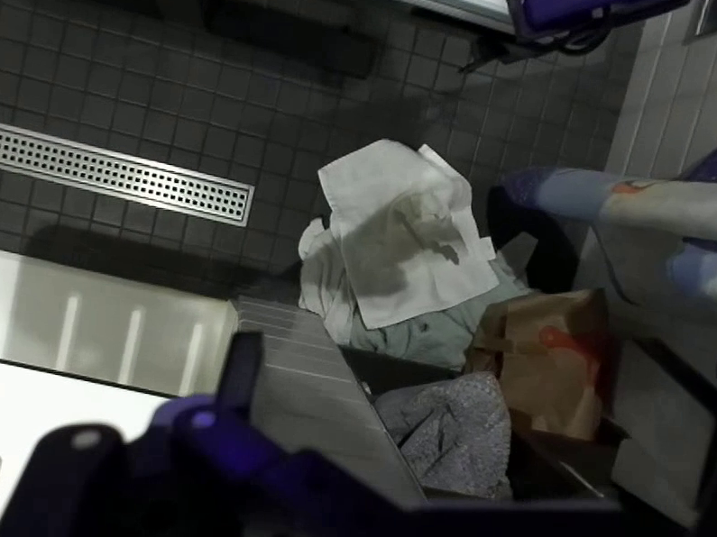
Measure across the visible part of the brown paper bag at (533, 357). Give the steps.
True size ~ 20.7 cm
Opposite edges: (468, 349), (601, 366)
Size in the image = sqrt((601 - 468)**2 + (366 - 349)**2) = 134 px
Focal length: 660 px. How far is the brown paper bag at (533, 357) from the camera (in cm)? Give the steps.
Distance from the camera = focal length * true size / size in the image = 660 * 20.7 / 134 = 102.0 cm
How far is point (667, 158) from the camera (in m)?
1.05
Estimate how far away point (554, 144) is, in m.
1.20
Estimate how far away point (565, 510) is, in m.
0.10
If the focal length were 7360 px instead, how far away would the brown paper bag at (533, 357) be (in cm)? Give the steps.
Distance from the camera = focal length * true size / size in the image = 7360 * 20.7 / 134 = 1137.0 cm
